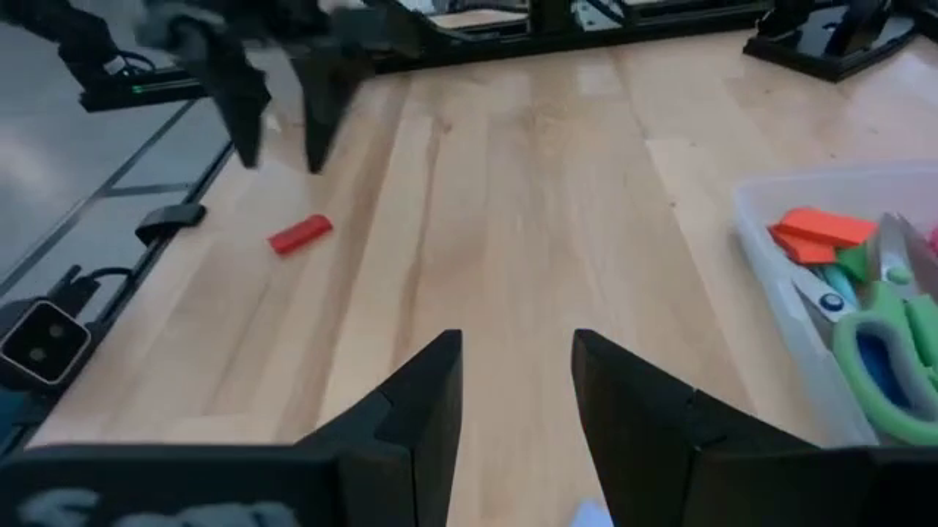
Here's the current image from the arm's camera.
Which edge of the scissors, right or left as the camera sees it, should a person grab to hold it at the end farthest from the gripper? right
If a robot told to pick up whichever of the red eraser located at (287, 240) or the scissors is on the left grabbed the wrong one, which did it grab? the scissors
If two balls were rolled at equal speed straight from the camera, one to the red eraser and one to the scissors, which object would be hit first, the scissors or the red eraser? the scissors
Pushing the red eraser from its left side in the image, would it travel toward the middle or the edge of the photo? the middle
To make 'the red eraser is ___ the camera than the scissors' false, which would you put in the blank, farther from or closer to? closer to
